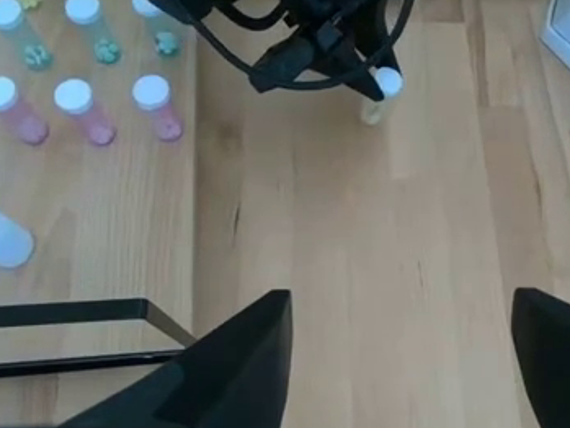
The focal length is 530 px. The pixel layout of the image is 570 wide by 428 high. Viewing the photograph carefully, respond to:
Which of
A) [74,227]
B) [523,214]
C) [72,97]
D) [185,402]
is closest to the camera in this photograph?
[185,402]

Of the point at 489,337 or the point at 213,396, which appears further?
the point at 489,337

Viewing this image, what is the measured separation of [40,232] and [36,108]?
0.378ft

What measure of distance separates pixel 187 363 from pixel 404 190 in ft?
1.453

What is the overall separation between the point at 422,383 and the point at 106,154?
329 mm

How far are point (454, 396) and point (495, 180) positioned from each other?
209 mm

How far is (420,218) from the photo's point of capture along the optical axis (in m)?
0.485

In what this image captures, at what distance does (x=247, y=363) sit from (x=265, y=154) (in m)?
0.448

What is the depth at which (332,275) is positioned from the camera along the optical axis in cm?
46.9

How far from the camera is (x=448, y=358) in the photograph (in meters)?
0.436

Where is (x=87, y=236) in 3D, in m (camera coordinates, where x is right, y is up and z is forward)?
(-0.155, -0.018, 0.443)

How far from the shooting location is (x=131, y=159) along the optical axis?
466mm

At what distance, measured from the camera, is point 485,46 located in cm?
55.4

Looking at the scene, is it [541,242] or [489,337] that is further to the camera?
[541,242]

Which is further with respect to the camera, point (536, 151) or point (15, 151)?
point (536, 151)

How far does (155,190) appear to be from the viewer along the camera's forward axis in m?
0.456

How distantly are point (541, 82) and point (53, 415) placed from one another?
55.3 centimetres

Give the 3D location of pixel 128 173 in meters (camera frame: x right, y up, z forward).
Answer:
(-0.129, 0.033, 0.462)

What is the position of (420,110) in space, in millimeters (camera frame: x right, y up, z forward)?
(139, 106, 528)

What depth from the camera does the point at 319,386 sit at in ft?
1.424

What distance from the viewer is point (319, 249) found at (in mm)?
478

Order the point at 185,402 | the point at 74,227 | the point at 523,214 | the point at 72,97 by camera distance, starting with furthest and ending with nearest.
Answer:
the point at 523,214, the point at 74,227, the point at 72,97, the point at 185,402

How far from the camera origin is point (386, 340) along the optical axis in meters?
0.445
